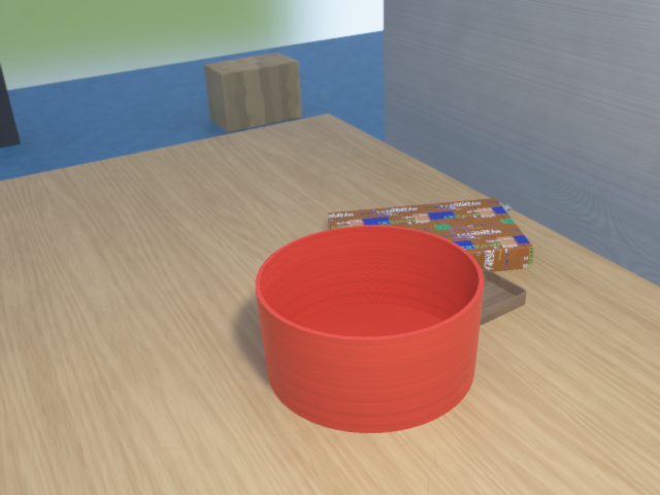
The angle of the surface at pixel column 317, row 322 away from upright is 90 degrees.
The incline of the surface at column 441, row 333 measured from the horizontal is 89 degrees.
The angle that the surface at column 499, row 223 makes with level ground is 0 degrees.
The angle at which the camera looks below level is 28 degrees.
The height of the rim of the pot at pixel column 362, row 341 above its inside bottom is 97 mm.
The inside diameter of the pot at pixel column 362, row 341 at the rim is 212 mm.
